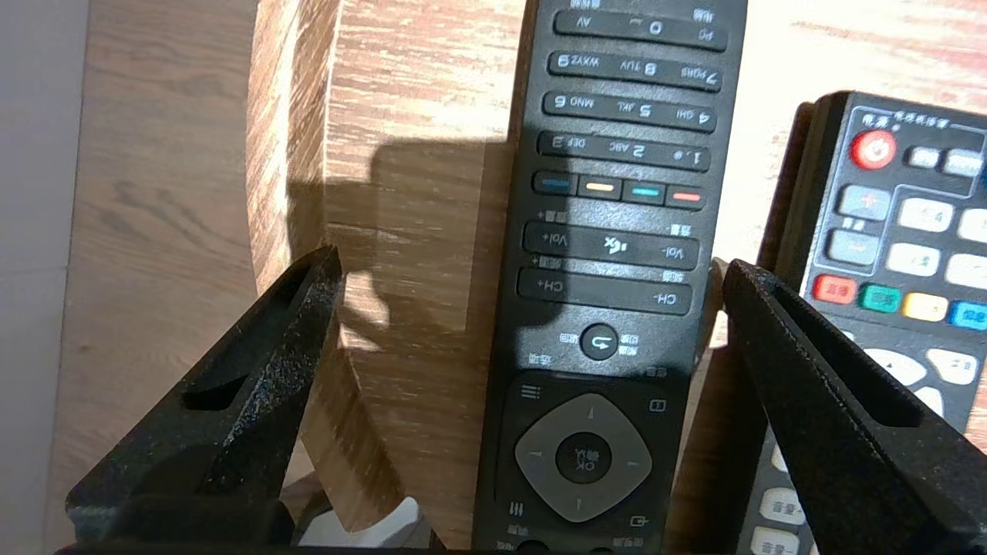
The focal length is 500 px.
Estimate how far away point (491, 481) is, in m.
0.117
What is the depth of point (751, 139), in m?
0.125
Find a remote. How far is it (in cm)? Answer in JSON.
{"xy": [628, 79], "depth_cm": 10.7}
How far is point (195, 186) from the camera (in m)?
0.770
